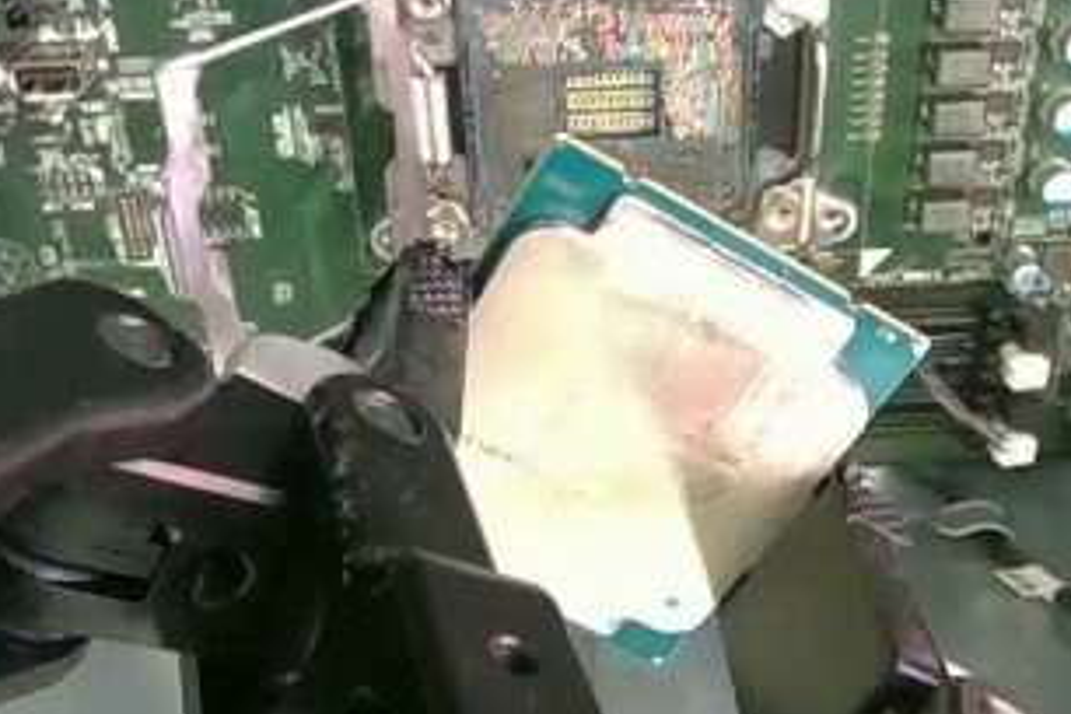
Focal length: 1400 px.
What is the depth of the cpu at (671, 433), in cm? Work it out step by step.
Physical size ~ 4.2 cm
Opposite edges: (471, 317), (801, 508)
Size in pixels = sqrt((801 - 471)**2 + (508 - 317)**2) = 381 px
Distance = focal length * physical size / size in pixels = 1400 * 4.2 / 381 = 15.4 cm
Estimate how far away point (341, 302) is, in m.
0.305
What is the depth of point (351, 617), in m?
0.095
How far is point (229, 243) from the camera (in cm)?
29.7
